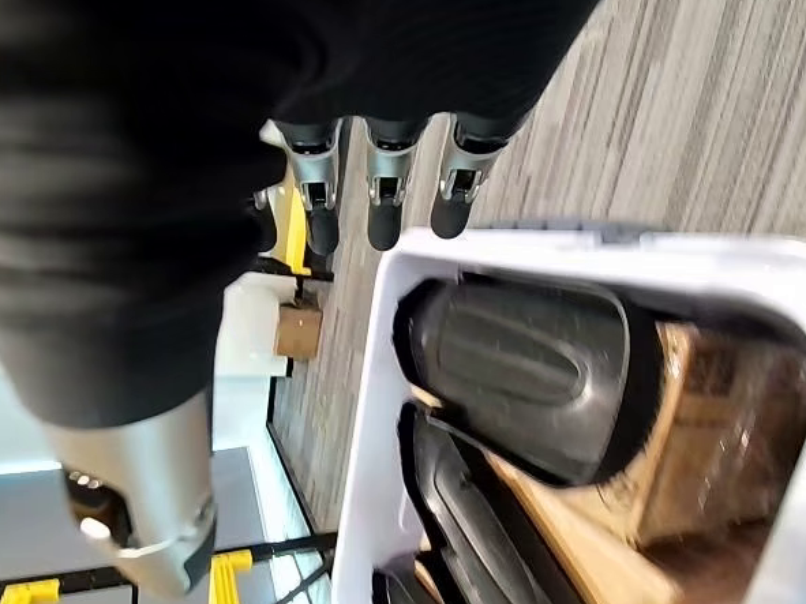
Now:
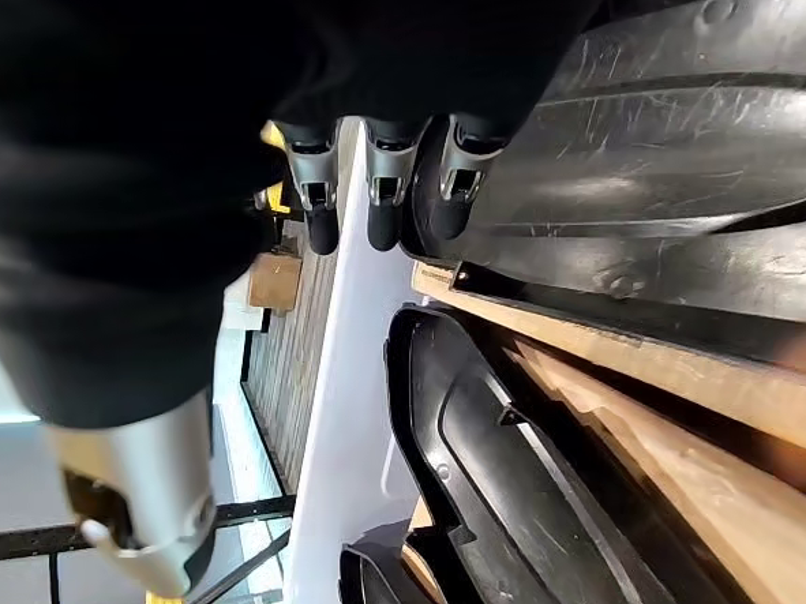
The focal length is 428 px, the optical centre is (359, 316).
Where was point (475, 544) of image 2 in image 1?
[458, 559]
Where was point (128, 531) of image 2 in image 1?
on the gripper
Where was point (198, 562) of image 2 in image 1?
on the gripper
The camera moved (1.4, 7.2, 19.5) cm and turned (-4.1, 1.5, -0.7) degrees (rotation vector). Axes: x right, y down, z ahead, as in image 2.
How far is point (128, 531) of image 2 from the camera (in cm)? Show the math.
Match in image 1: it moves with the camera, so can't triangulate
Depth ≈ 6.9 cm
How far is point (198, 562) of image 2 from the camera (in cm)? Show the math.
Match in image 1: it moves with the camera, so can't triangulate
Depth ≈ 8.0 cm
